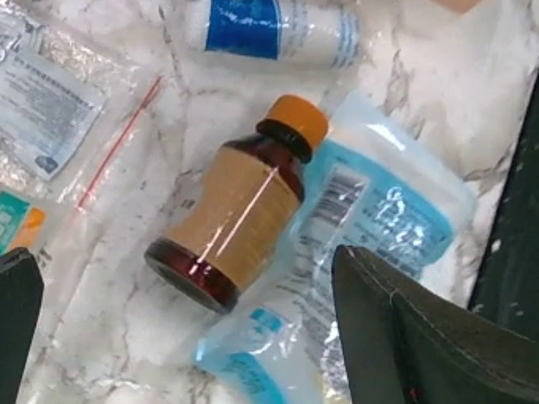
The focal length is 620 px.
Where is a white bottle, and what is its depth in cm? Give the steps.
Pixel: (309, 32)
Edges: (182, 13), (359, 39)
Size in pixels = sqrt((359 - 182)**2 + (39 - 13)**2) = 179 px
True size ~ 8.6 cm
Distance = focal length * true size / size in pixels = 620 * 8.6 / 179 = 29.8 cm
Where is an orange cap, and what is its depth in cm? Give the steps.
Pixel: (292, 111)
Edges: (276, 102), (324, 135)
Size in pixels = sqrt((324 - 276)**2 + (135 - 102)**2) = 58 px
True size ~ 2.7 cm
Distance = focal length * true size / size in pixels = 620 * 2.7 / 58 = 28.9 cm
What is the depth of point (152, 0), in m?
0.315
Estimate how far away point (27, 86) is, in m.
0.282
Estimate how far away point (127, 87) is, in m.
0.301
